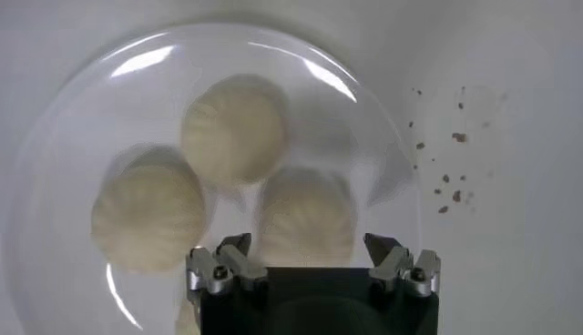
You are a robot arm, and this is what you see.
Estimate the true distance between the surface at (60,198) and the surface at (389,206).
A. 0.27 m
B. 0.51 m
A
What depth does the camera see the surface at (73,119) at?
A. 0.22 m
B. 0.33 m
A
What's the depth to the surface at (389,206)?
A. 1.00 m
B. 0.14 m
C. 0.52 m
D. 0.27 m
D
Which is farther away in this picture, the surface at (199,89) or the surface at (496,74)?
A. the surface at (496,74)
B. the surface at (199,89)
A
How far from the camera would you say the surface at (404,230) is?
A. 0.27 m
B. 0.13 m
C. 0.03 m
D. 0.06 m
A
